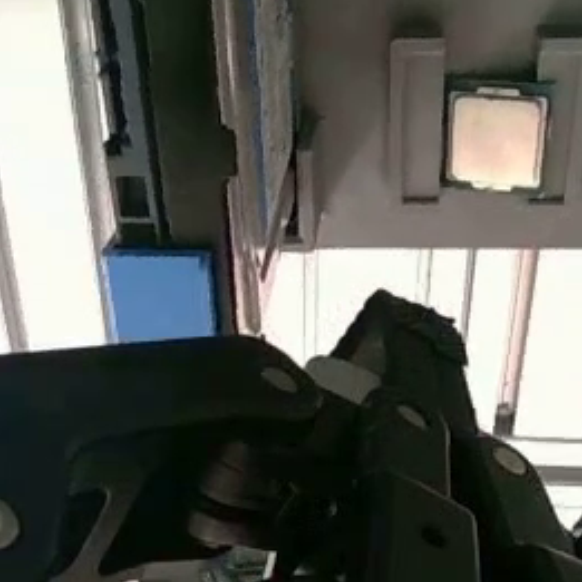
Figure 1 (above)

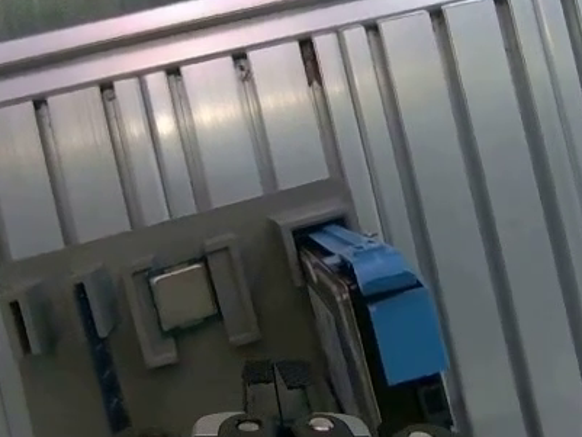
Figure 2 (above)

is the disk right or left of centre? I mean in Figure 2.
Right.
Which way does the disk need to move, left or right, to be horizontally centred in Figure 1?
Right.
